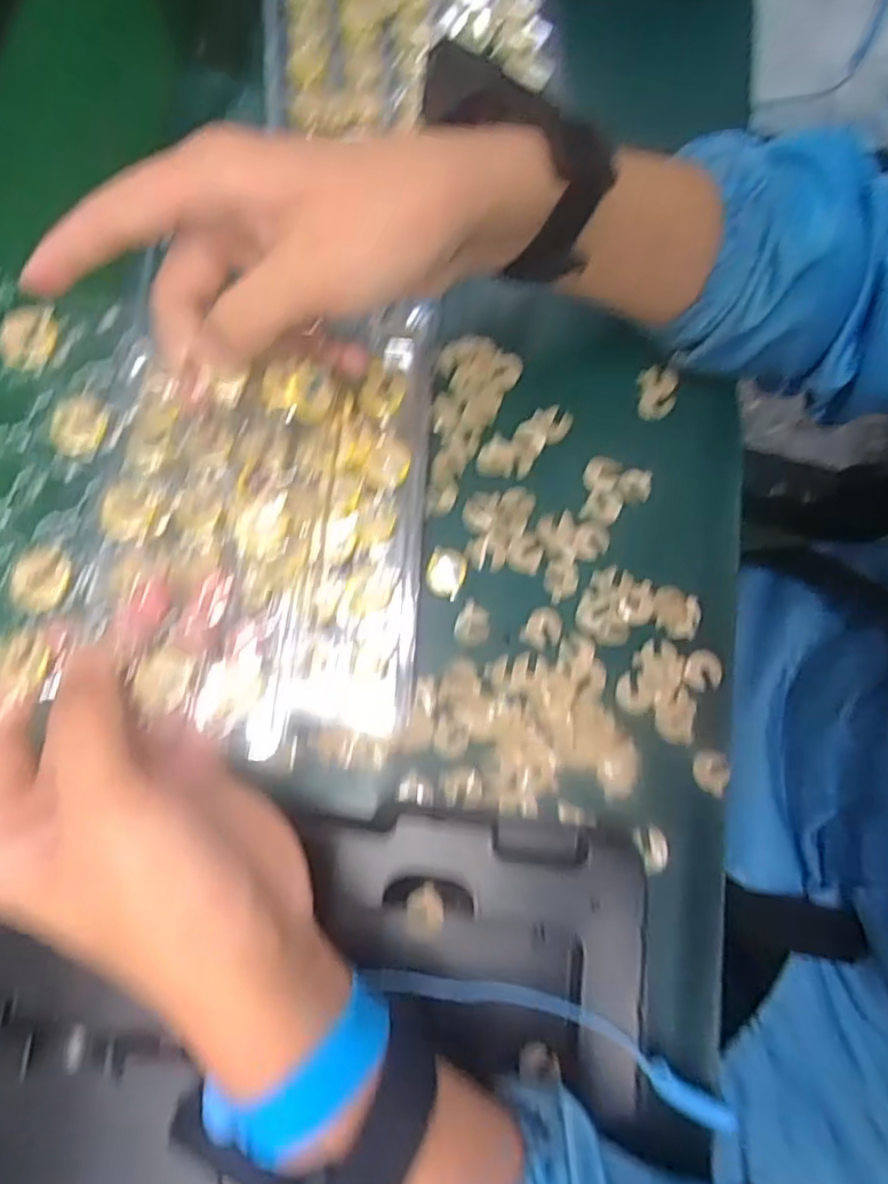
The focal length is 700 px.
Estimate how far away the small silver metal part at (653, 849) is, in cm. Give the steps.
Edges: (640, 827), (659, 873)
True size ≈ 2.4 cm
Size in pixels = sqrt((659 - 640)^2 + (873 - 827)^2) = 50 px
Distance = focal length * true size / size in pixels = 700 * 2.4 / 50 = 33.6 cm
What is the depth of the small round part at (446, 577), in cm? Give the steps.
Edges: (449, 548), (449, 601)
True size ≈ 2.7 cm
Size in pixels = 601 - 548 = 53 px
Distance = focal length * true size / size in pixels = 700 * 2.7 / 53 = 35.7 cm
